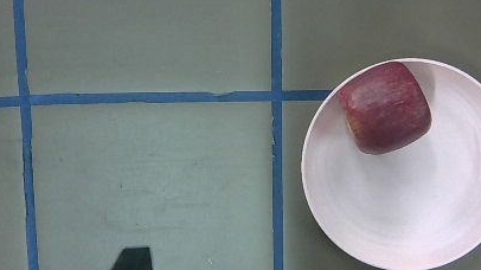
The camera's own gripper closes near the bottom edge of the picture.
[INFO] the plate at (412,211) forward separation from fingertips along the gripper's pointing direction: 35.9 cm
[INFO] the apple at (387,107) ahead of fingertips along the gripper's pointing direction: 29.8 cm
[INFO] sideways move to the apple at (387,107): right 7.1 cm
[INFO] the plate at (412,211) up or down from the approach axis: down
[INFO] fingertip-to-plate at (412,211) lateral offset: right 10.9 cm
